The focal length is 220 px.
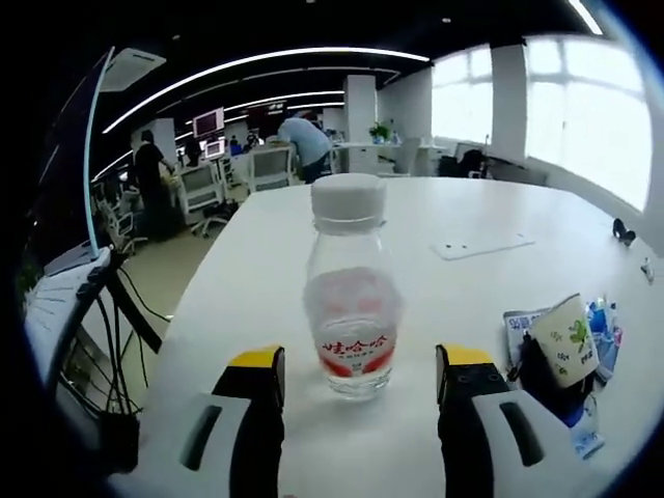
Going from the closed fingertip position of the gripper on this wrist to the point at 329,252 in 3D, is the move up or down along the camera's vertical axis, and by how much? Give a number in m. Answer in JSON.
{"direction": "up", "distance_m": 0.052}

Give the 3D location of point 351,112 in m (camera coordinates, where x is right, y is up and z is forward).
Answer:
(-0.079, 3.574, 4.655)

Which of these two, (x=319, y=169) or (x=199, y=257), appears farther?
(x=319, y=169)

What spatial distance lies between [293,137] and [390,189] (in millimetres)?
1826

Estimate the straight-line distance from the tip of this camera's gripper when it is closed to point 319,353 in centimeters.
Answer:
2.1

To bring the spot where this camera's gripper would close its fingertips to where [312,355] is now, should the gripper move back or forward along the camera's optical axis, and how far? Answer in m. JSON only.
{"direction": "forward", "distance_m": 0.085}

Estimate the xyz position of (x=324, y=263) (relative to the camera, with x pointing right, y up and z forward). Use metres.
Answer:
(-0.013, -0.003, 0.097)

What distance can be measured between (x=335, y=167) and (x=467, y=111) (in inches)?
94.77

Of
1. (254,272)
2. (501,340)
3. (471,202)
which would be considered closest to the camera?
(501,340)

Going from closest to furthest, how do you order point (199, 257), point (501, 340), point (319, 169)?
point (501, 340) < point (199, 257) < point (319, 169)

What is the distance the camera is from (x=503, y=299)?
0.846ft

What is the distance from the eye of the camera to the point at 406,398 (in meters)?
0.164

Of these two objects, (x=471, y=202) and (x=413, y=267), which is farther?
(x=471, y=202)

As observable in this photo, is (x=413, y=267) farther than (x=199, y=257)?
No

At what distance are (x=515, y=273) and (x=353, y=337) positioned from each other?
343mm

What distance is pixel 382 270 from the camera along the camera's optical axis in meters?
0.106

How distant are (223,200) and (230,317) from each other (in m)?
2.811

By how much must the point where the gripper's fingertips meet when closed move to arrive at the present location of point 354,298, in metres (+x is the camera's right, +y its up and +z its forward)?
(0.003, 0.031, -0.024)

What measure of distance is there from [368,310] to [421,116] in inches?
198.58

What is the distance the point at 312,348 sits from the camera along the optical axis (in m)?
0.217

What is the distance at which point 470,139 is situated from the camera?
2.836m

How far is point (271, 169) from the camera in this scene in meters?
2.067

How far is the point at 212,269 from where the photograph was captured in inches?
13.58

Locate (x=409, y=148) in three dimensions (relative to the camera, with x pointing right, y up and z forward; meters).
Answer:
(0.537, 1.043, 1.921)

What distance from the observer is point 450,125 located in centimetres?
316.6

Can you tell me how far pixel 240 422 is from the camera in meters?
0.047

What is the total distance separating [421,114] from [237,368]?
5089 mm
